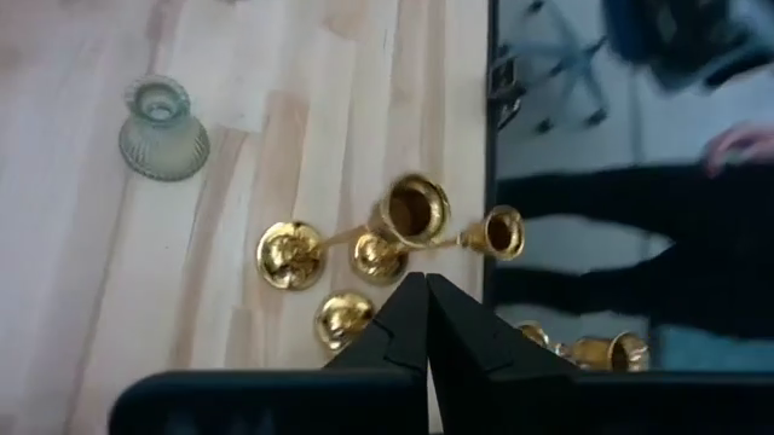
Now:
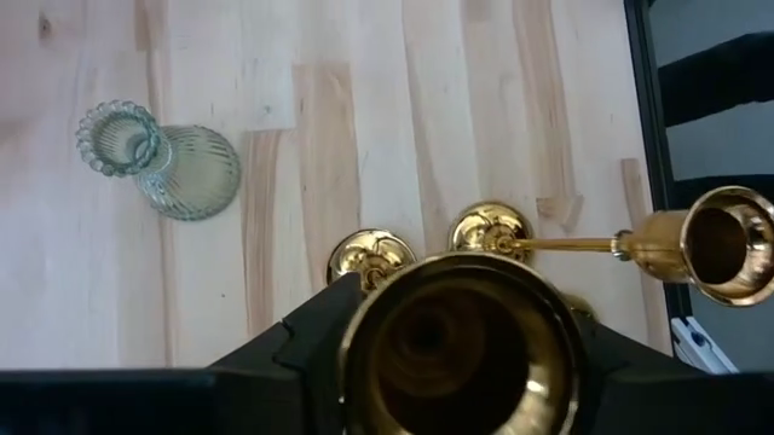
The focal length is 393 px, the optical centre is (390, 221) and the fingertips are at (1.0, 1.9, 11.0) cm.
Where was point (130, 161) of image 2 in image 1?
[150, 117]
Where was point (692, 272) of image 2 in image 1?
[488, 244]
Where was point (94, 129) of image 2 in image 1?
[140, 89]
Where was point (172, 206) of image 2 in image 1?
[147, 163]
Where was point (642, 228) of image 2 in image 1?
[471, 227]
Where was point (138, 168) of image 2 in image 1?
[158, 126]
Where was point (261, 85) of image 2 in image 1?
[240, 97]
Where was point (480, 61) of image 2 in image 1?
[397, 128]
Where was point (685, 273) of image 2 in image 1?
[485, 245]
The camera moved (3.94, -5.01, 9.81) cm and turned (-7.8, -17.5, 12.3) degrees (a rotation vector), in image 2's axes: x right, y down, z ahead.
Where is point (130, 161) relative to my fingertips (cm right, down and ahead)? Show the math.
In image 1: (150, 117)
Lens distortion: small
Without the rotation = (150, 117) rotated by (7.8, 17.5, -12.3) degrees = (267, 113)
Parallax in x = 267 − 130 = 137 px
Pixels from centre = 267 − 390 = -123 px
Depth = (focal length × move right − pixels from centre × move ahead) ÷ parallax = (393 × 3.94 − (-123) × 9.81) ÷ 137 = (1548.42 − (-1206.63)) ÷ 137 = 2755.05 ÷ 137 = 20.1 cm
Right of the camera ≈ -13.5 cm
Down from the camera ≈ -3.1 cm
From the fingertips = (right, down, depth) − fingertips = (-13.5, -3.1, 20.1) − (1.0, 1.9, 11.0) = (-14.5, -5.0, 9.1) cm
Would the fingertips close on that exact spot? no
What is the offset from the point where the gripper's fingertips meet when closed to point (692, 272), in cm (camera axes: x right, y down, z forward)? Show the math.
In image 1: (488, 244)
Lens distortion: small
Without the rotation = (488, 244) rotated by (7.8, 17.5, -12.3) degrees = (628, 151)
Parallax in y = 151 − 272 = -121 px
Pixels from centre = 151 − 221 = -70 px
Depth = (focal length × move down − pixels from centre × move ahead) ÷ parallax = (393 × (-5.01) − (-70) × 9.81) ÷ (-121) = (-1968.93 − (-686.7)) ÷ (-121) = -1282.23 ÷ (-121) = 10.6 cm
Right of the camera ≈ 8.3 cm
Down from the camera ≈ 1.4 cm
From the fingertips = (right, down, depth) − fingertips = (8.3, 1.4, 10.6) − (1.0, 1.9, 11.0) = (7.3, -0.5, -0.4) cm
Would the fingertips close on that exact spot? no
